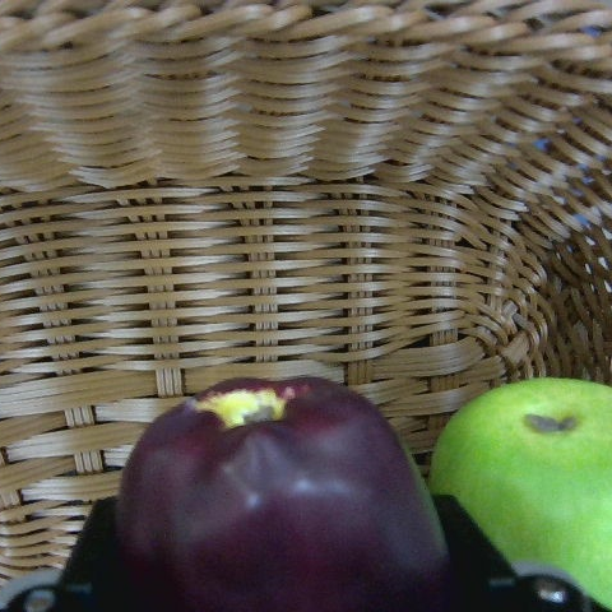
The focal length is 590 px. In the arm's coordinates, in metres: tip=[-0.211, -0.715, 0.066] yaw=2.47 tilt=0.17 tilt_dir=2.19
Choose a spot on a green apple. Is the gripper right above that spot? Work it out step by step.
Green apple: pixel (536, 455)
Going straight down, the gripper lands at: (271, 519)
Gap right in the image ≈ 0.079 m
Gap up in the image ≈ 0.012 m
Image right, in the arm's axes = (cos(yaw), sin(yaw)) = (cos(2.47), sin(2.47)) = (-0.783, 0.622)
Image up, in the arm's axes = (-sin(yaw), cos(yaw)) = (-0.622, -0.783)
Move = gap right × image right + gap up × image up = 0.079 × (-0.783, 0.622) + 0.012 × (-0.622, -0.783) = (-0.069, 0.040) m
Goal = tip + move = (-0.211, -0.715) + (-0.069, 0.040) = (-0.280, -0.675) m
Distance to move = √((-0.069)² + 0.040²) = 0.080 m
Lined up (within 0.02 m)? 0.080 ≥ 0.02, so no
